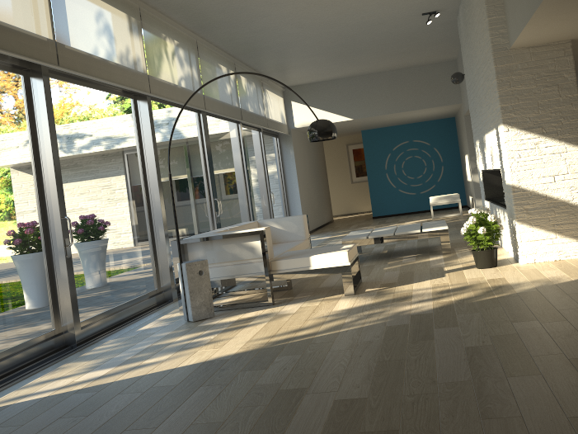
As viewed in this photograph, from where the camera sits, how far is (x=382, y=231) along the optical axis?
8.92 metres

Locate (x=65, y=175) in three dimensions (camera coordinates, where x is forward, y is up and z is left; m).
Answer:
(5.71, 0.33, 1.74)

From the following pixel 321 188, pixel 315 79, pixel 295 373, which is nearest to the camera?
pixel 295 373

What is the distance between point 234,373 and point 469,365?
1.26 metres

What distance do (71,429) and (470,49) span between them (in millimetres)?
6912

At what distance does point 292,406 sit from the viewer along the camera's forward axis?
3.25m

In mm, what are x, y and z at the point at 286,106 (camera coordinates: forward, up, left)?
(14761, 2238, 50)

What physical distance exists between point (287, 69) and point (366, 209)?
9.79m

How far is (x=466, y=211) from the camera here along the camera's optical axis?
15.9 metres

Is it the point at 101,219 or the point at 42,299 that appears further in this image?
the point at 101,219

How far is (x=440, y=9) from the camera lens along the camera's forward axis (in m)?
9.48

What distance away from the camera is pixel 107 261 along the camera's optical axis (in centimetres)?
627

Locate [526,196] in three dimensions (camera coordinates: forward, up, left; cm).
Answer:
(662, 18, -215)

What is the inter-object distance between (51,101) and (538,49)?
4225mm

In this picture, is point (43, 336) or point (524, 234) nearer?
point (43, 336)

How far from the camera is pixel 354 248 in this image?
262 inches

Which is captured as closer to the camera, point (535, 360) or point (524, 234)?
point (535, 360)

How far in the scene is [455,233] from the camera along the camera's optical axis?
35.7ft

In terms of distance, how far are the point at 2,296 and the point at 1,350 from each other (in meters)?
0.34

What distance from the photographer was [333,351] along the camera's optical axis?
419 cm

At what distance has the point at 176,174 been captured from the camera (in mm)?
7970

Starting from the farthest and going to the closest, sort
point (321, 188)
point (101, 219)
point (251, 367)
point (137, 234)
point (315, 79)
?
point (321, 188), point (315, 79), point (137, 234), point (101, 219), point (251, 367)

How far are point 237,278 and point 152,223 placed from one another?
1415 millimetres
